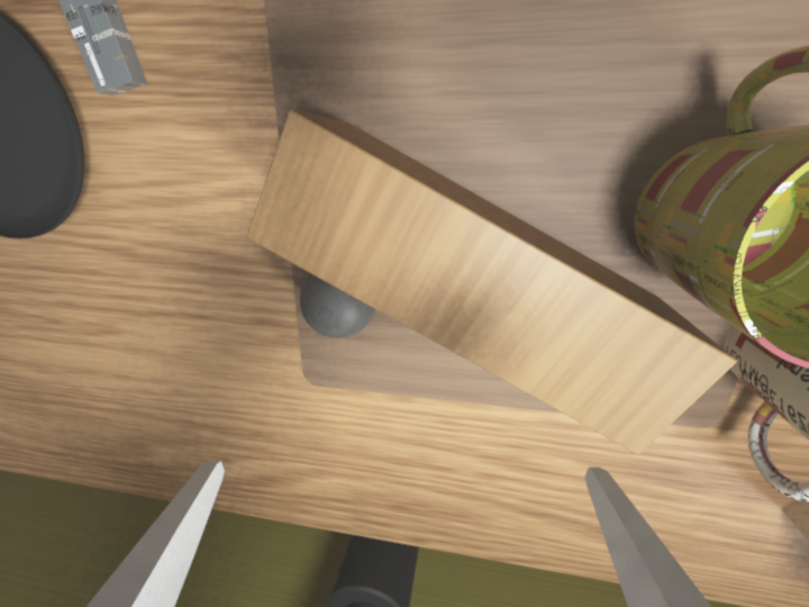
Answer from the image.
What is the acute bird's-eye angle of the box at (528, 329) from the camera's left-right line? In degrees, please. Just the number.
27
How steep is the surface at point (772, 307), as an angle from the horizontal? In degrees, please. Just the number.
89
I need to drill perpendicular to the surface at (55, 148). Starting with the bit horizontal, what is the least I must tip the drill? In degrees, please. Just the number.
90
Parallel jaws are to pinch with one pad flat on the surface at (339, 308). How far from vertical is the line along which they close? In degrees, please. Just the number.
22
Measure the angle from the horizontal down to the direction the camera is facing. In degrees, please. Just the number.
67
